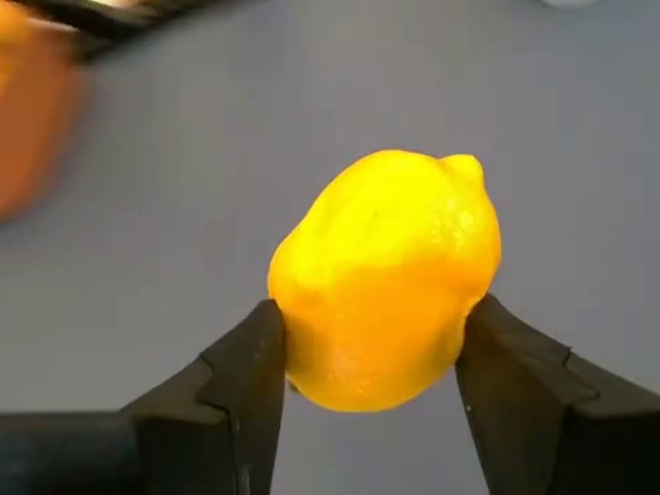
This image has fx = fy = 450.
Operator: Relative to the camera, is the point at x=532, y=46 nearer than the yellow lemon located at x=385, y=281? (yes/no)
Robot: no
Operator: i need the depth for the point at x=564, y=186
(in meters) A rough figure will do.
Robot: ~0.24 m
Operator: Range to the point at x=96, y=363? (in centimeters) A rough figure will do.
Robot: ~26 cm
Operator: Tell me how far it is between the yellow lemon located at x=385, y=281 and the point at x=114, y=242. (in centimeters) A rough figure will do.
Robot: ~27 cm
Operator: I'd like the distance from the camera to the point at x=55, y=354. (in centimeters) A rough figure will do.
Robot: ~27 cm
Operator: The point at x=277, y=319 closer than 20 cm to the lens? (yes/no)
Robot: yes
